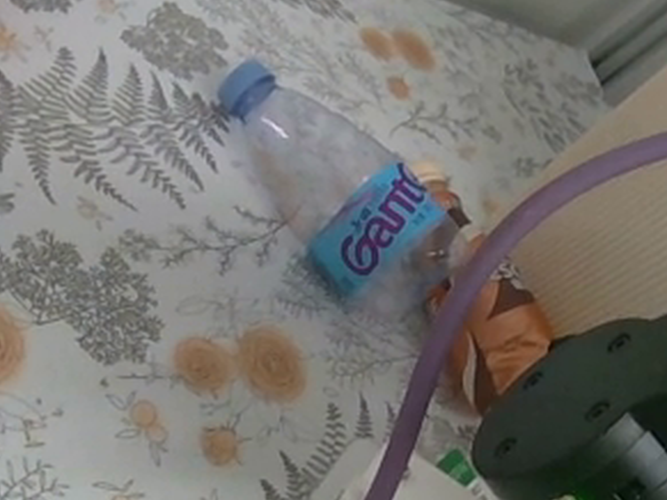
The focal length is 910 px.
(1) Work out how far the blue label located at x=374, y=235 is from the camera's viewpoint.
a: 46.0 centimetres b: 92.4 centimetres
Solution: a
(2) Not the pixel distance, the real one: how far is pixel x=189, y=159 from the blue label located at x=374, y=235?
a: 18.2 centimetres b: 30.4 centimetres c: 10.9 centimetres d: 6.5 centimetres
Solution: c
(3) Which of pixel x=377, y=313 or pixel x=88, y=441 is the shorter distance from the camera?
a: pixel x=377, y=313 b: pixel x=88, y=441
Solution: b
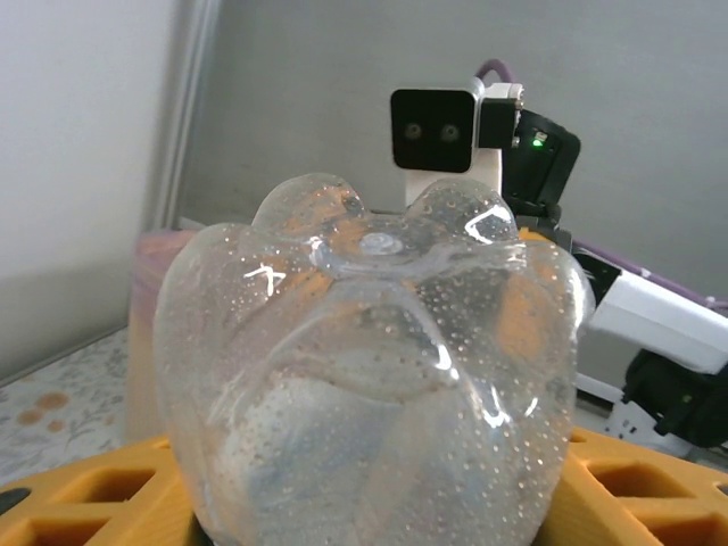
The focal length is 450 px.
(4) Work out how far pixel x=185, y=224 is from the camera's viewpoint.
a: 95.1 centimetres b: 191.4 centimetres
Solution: a
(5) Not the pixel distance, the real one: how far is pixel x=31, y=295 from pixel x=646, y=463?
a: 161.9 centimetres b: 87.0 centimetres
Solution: b
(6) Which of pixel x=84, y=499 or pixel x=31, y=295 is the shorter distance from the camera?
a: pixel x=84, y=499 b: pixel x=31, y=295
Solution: a
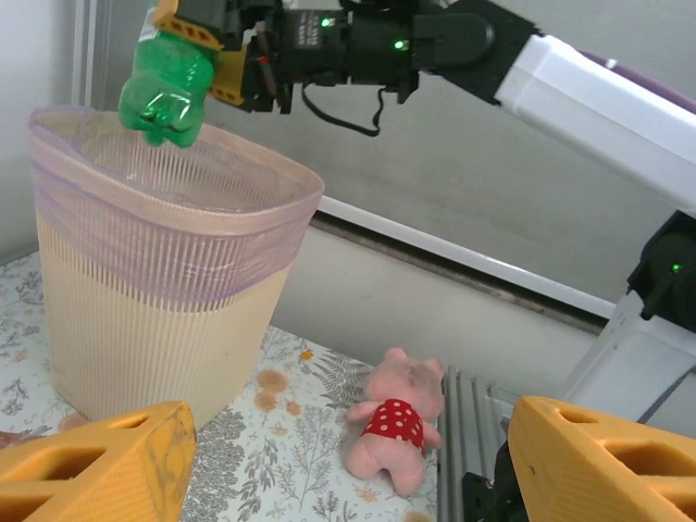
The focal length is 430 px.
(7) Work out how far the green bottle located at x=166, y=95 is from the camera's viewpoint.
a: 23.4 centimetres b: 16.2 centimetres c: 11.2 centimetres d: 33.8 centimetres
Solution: d
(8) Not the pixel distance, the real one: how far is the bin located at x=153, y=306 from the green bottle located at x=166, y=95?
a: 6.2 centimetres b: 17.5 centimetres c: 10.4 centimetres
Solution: b
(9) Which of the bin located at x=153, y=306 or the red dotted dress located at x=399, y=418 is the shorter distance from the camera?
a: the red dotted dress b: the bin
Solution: b
